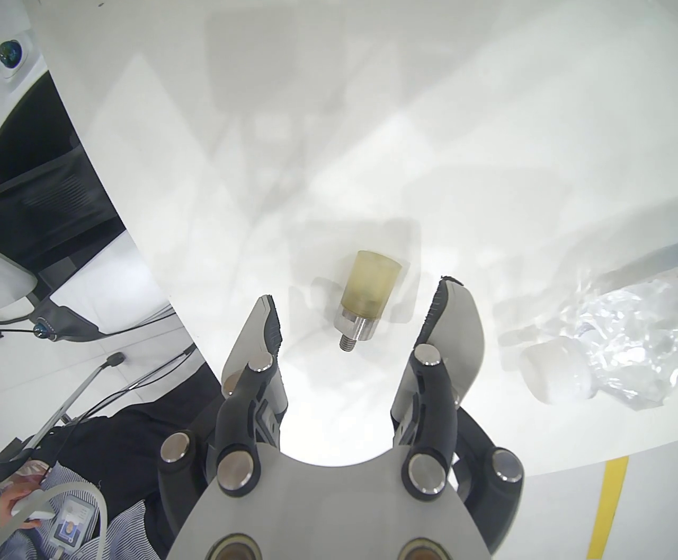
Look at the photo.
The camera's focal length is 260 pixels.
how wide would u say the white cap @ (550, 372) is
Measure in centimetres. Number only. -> 3.1
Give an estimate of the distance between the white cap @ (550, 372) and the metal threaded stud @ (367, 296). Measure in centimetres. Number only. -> 9.6
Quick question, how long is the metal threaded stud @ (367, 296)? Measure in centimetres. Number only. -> 6.2
